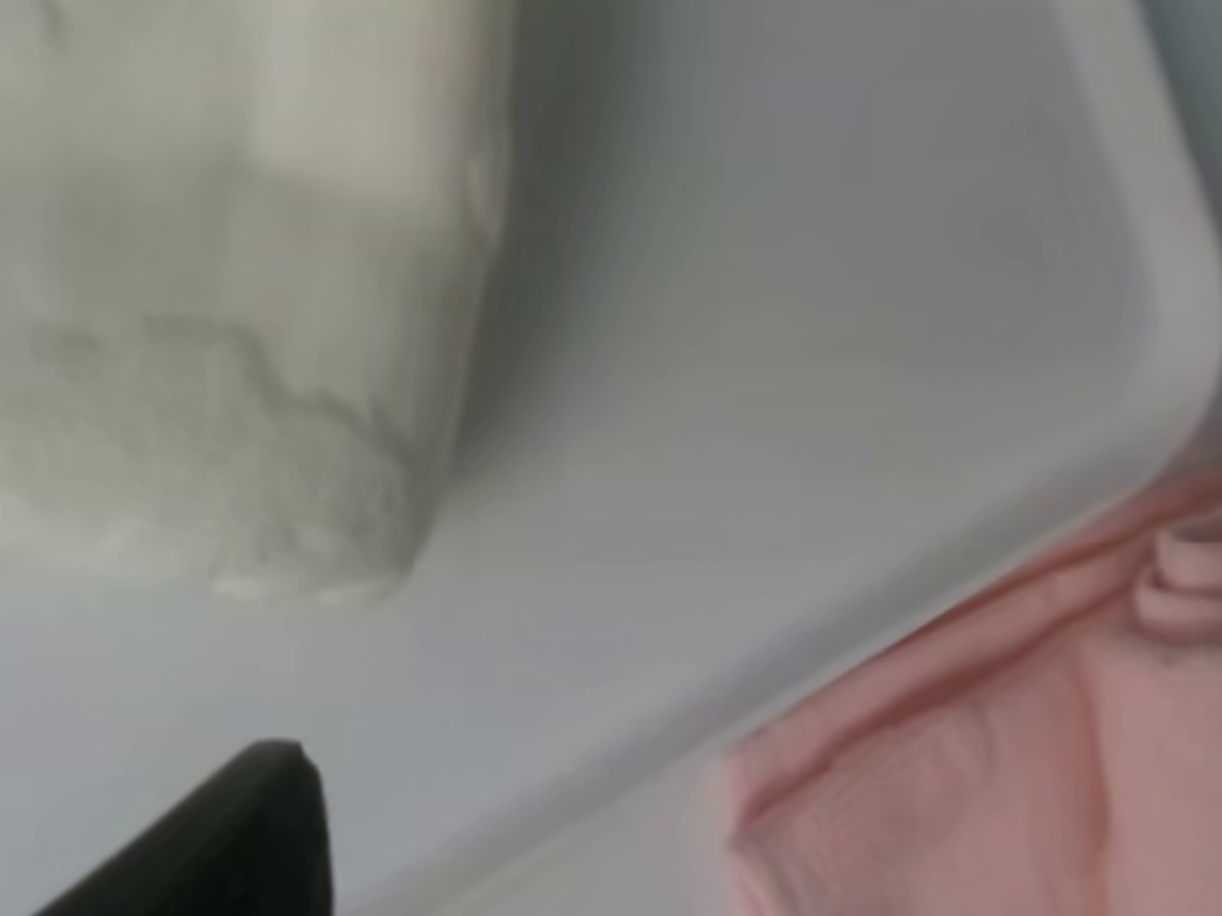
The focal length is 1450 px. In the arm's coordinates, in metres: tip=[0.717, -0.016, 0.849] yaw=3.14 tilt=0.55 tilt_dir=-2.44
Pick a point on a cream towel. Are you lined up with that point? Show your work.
Cream towel: at (221, 214)
Where the gripper would land: (449, 596)
Gap right in the picture ≈ -0.038 m
Gap up in the picture ≈ 0.052 m
Picture right, in the arm's axes = (cos(yaw), sin(yaw)) = (cos(3.14), sin(3.14)) = (-1.000, 0.002)
Picture up, in the arm's axes = (-sin(yaw), cos(yaw)) = (-0.002, -1.000)
Move = gap right × picture right + gap up × picture up = -0.038 × (-1.000, 0.002) + 0.052 × (-0.002, -1.000) = (0.038, -0.052) m
Goal = tip + move = (0.717, -0.016) + (0.038, -0.052) = (0.755, -0.068) m
Length of the move = √(0.038² + (-0.052)²) = 0.064 m
Lined up (within 0.02 m)? 0.064 ≥ 0.02, so no
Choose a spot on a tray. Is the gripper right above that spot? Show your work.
Tray: at (909, 336)
Where the gripper would land: (449, 596)
Gap right in the picture ≈ 0.079 m
Gap up in the picture ≈ 0.039 m
Picture right, in the arm's axes = (cos(yaw), sin(yaw)) = (cos(3.14), sin(3.14)) = (-1.000, 0.002)
Picture up, in the arm's axes = (-sin(yaw), cos(yaw)) = (-0.002, -1.000)
Move = gap right × picture right + gap up × picture up = 0.079 × (-1.000, 0.002) + 0.039 × (-0.002, -1.000) = (-0.079, -0.039) m
Goal = tip + move = (0.717, -0.016) + (-0.079, -0.039) = (0.638, -0.055) m
Length of the move = √((-0.079)² + (-0.039)²) = 0.088 m
Lined up (within 0.02 m)? 0.088 ≥ 0.02, so no
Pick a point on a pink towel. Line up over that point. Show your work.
Pink towel: at (1031, 764)
Where the gripper would land: (449, 596)
Gap right in the picture ≈ 0.104 m
Gap up in the picture ≈ -0.039 m
Picture right, in the arm's axes = (cos(yaw), sin(yaw)) = (cos(3.14), sin(3.14)) = (-1.000, 0.002)
Picture up, in the arm's axes = (-sin(yaw), cos(yaw)) = (-0.002, -1.000)
Move = gap right × picture right + gap up × picture up = 0.104 × (-1.000, 0.002) + (-0.039) × (-0.002, -1.000) = (-0.104, 0.039) m
Goal = tip + move = (0.717, -0.016) + (-0.104, 0.039) = (0.613, 0.023) m
Length of the move = √((-0.104)² + 0.039²) = 0.111 m
Lined up before moving (within 0.02 m)? 0.111 ≥ 0.02, so no
